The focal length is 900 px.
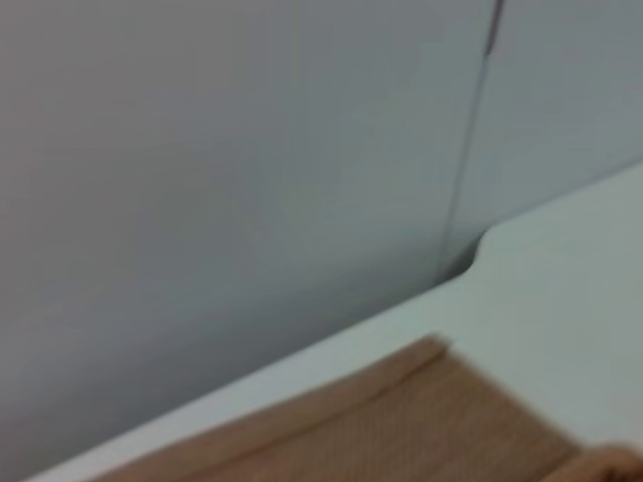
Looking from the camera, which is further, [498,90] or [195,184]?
[498,90]

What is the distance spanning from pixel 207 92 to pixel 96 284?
0.089 meters

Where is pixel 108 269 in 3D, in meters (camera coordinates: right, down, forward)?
(-0.085, 0.012, 0.359)

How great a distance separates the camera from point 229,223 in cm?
39.0

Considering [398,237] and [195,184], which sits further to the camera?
[398,237]

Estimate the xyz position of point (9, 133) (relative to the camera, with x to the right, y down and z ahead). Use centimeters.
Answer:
(-10.4, -3.6, 30.2)

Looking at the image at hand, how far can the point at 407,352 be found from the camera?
396mm

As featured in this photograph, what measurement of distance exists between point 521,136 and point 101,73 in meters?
0.263

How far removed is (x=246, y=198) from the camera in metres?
0.390

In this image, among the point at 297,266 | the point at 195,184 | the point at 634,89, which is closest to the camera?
the point at 195,184

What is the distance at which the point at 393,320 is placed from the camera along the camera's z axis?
16.79 inches

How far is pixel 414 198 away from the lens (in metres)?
0.467

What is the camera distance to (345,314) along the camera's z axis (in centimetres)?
47.9

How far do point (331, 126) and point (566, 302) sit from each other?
15.5cm

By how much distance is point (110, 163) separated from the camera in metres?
0.334

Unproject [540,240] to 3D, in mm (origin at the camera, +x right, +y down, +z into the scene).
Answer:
(123, 0, 507)

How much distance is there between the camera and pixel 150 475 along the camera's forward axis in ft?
1.049

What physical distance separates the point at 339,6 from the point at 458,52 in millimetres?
86

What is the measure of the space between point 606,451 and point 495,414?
0.046 m

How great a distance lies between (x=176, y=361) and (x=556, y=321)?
18.4 cm

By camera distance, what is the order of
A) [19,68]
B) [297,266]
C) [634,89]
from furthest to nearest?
[634,89]
[297,266]
[19,68]

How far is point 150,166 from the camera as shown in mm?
347

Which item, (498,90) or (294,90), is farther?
(498,90)
